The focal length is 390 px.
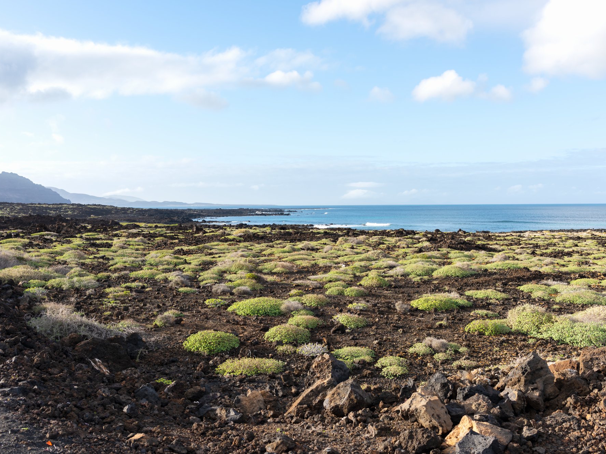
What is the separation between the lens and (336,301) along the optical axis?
782 inches

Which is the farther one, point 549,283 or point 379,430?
point 549,283

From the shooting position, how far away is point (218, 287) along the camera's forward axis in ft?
70.9

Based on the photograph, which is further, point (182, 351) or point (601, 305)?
point (601, 305)

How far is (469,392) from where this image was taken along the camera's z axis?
26.7 feet

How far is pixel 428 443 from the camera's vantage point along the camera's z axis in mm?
6590

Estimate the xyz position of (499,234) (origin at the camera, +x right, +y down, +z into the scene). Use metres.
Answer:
(36.14, 1.36, 71.62)

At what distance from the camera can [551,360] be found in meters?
11.2

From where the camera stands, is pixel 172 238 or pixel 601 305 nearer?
pixel 601 305

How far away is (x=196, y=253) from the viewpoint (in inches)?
1525

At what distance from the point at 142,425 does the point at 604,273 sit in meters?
30.8

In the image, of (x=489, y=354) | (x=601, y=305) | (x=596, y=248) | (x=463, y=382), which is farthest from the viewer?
(x=596, y=248)

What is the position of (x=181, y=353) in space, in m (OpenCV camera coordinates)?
(-3.85, 4.04, 12.54)

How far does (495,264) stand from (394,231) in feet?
113

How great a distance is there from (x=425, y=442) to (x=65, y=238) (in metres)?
50.5

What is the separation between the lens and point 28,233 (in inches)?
1962

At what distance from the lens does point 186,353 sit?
1254cm

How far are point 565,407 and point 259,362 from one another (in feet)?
24.7

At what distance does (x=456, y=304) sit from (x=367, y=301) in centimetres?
425

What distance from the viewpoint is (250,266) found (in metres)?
29.8

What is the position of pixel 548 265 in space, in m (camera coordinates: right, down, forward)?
(19.62, 3.06, 31.09)

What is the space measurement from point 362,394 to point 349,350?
13.6 feet

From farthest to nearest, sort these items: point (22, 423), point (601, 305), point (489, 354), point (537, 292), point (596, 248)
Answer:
point (596, 248), point (537, 292), point (601, 305), point (489, 354), point (22, 423)
